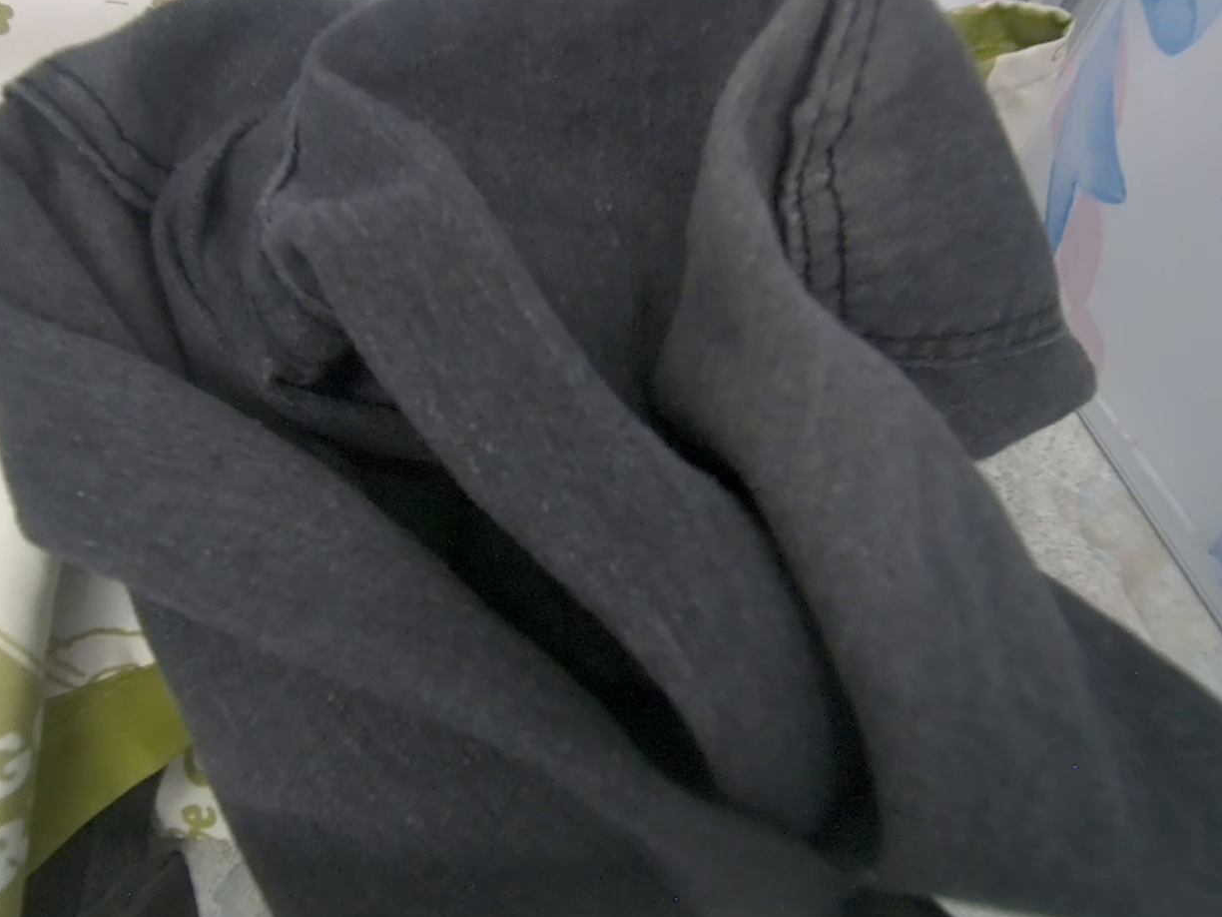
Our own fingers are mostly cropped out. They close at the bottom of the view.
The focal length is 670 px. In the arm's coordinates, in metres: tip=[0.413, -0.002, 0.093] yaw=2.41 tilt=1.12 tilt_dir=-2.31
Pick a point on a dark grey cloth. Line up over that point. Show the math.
Dark grey cloth: pixel (511, 329)
Where the gripper would land: (508, 897)
Gap right in the image: about -0.002 m
Gap up in the image: about 0.050 m
Image right, in the arm's axes = (cos(yaw), sin(yaw)) = (cos(2.41), sin(2.41)) = (-0.744, 0.668)
Image up, in the arm's axes = (-sin(yaw), cos(yaw)) = (-0.668, -0.744)
Move = gap right * image right + gap up * image up = -0.002 * (-0.744, 0.668) + 0.050 * (-0.668, -0.744) = (-0.032, -0.039) m
Goal = tip + move = (0.413, -0.002) + (-0.032, -0.039) = (0.381, -0.041) m
Length of the move = sqrt((-0.032)^2 + (-0.039)^2) = 0.050 m
Lined up before moving (within 0.02 m)? 0.050 >= 0.02, so no
